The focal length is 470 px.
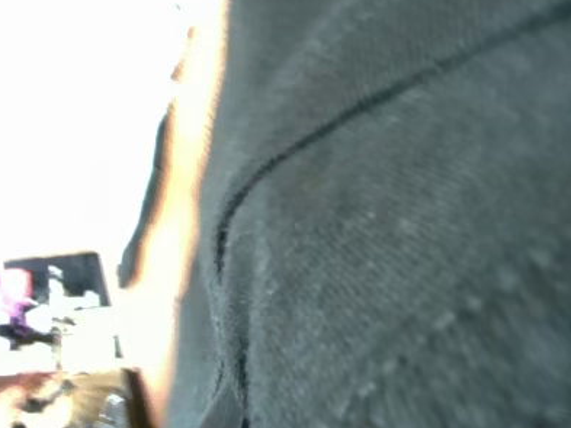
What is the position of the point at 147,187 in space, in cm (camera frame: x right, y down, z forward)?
(-14.7, -2.8, 50.3)

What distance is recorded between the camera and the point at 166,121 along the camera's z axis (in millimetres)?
445

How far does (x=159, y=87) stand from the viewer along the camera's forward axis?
464 mm

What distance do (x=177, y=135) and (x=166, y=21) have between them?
0.389 feet

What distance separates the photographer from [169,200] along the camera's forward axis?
1.436ft

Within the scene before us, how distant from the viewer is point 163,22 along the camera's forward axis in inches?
17.52

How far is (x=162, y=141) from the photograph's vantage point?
0.463 meters

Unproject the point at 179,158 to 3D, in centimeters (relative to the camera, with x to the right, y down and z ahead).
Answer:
(-9.2, -4.8, 40.9)

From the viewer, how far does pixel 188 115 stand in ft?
1.266

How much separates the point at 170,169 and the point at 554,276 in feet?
1.350

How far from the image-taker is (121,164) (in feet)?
2.007

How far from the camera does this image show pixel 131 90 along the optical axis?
1.815 ft

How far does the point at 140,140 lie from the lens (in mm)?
521

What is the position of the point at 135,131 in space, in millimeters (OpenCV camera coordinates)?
(-170, -94, 534)
